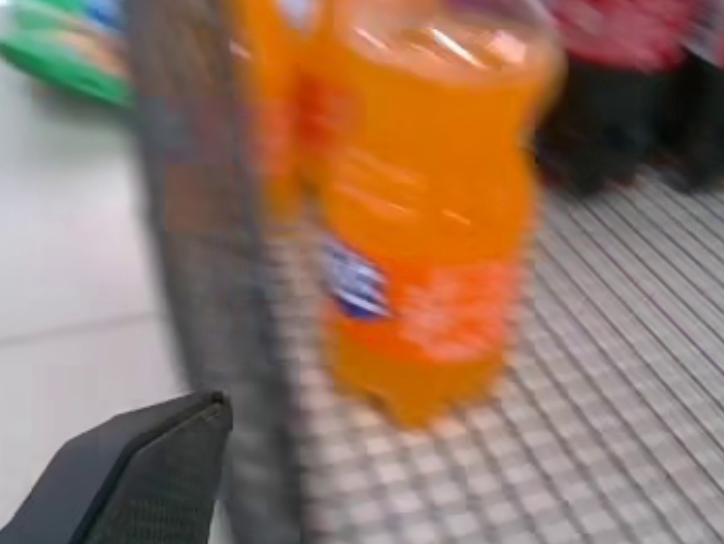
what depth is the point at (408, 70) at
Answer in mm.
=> 205 mm.
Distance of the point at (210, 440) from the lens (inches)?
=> 3.8 in.
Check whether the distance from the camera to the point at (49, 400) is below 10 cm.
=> Nope.
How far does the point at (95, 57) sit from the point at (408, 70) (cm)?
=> 27.5 cm.
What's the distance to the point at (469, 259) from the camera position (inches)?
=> 9.0 in.
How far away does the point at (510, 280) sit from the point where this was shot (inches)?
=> 9.5 in.
